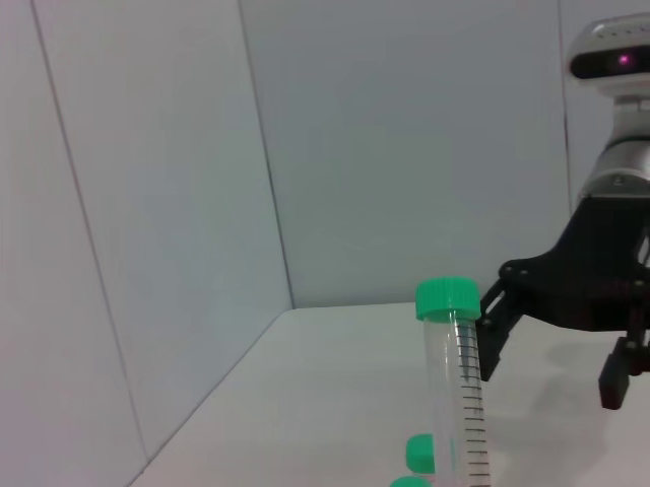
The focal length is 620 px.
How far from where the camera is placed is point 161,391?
59.5 centimetres

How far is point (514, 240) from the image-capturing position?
2.697 feet

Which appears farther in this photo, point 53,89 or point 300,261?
point 300,261

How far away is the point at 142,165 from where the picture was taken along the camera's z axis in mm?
586

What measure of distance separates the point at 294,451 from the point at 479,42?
0.525 metres

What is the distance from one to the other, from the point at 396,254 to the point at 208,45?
14.55 inches

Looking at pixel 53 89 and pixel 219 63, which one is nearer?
pixel 53 89

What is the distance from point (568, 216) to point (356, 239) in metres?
0.277

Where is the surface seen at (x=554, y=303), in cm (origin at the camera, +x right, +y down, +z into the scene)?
(14.5, 3.5, 38.2)

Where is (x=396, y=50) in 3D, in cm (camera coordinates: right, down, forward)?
(9.9, -24.8, 78.4)

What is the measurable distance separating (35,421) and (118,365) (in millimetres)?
99

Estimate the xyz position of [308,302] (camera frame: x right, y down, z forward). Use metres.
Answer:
(-0.015, 0.085, 0.925)

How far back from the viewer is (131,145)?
22.53 inches

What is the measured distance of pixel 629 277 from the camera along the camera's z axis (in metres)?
0.369

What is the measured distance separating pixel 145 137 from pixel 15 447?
29.8 centimetres

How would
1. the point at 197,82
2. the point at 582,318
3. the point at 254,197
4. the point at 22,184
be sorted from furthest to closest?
1. the point at 254,197
2. the point at 197,82
3. the point at 22,184
4. the point at 582,318

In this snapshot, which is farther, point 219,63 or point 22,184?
point 219,63

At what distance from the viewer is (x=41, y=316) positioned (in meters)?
0.454

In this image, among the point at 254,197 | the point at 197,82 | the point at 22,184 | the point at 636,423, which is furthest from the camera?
the point at 254,197

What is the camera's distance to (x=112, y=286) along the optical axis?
1.752 feet

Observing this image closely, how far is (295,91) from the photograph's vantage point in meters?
0.834

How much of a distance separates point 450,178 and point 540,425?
374 millimetres

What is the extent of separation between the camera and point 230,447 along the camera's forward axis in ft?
1.869
